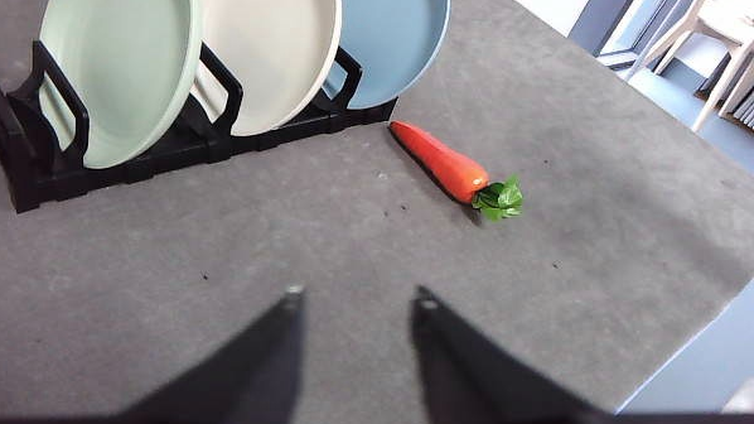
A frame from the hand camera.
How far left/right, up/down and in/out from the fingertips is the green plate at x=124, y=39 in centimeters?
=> 19.8cm to the left, 2.1cm up and 38.3cm forward in the hand's frame.
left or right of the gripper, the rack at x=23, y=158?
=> The answer is left.
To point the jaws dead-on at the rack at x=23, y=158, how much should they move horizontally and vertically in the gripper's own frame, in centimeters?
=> The alignment correction needed for the rack at x=23, y=158 in the tool frame is 23.9cm to the left and 5.1cm down.
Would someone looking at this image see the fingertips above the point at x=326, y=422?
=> Yes.
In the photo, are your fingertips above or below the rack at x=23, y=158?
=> The fingertips appear below the rack at x=23, y=158 in the photo.
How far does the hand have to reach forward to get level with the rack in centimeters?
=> Still 27.7cm.
